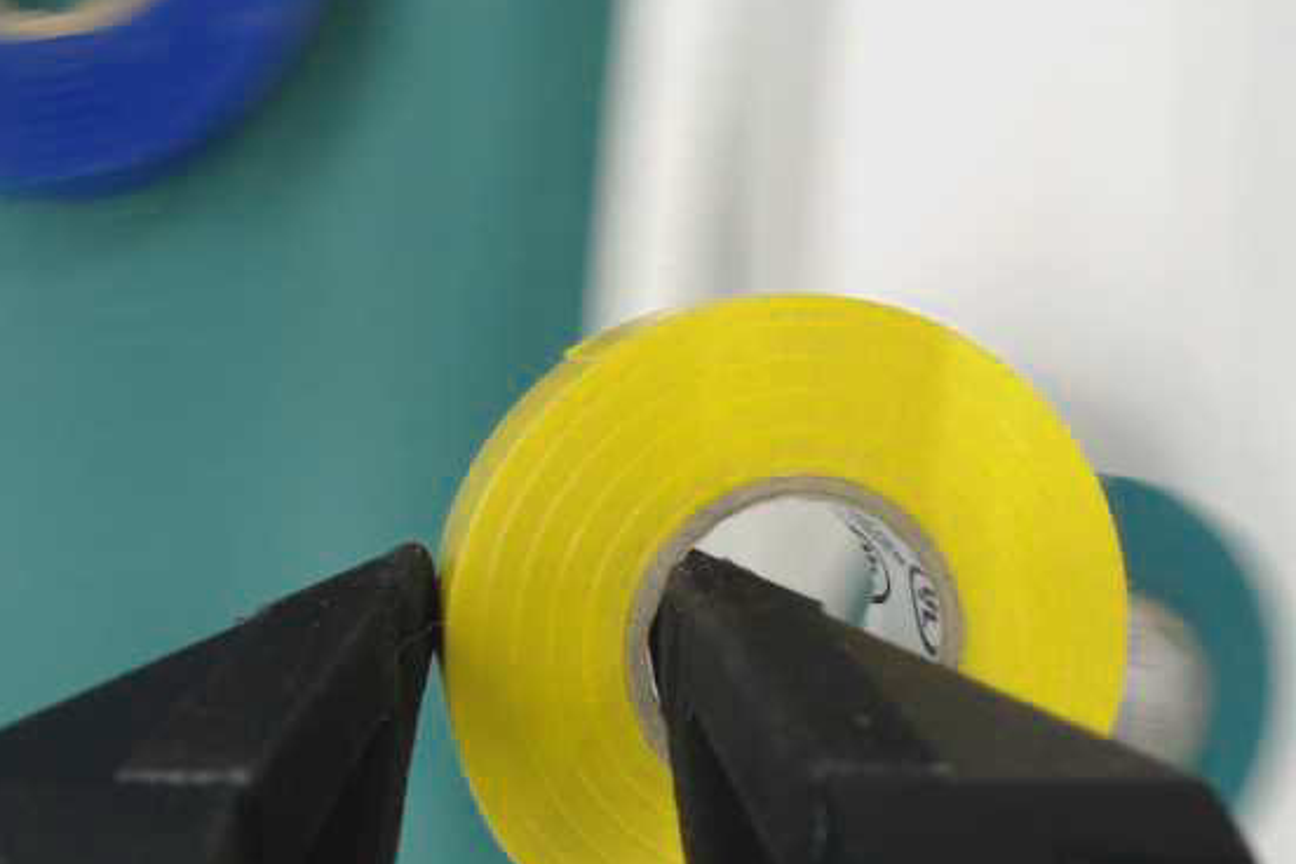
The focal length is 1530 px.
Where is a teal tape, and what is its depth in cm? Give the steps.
Position in the image: (1184, 567)
Edges: (1159, 489), (1255, 759)
Span in the image = sqrt((1255 - 1159)**2 + (759 - 489)**2) = 287 px
Physical span ~ 4.7 cm
Distance from the camera = focal length * physical span / span in the image = 1530 * 4.7 / 287 = 25.1 cm
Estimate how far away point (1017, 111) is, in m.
0.247
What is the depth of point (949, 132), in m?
0.245
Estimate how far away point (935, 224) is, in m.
0.246
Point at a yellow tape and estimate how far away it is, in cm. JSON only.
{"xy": [745, 397], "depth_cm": 14.0}
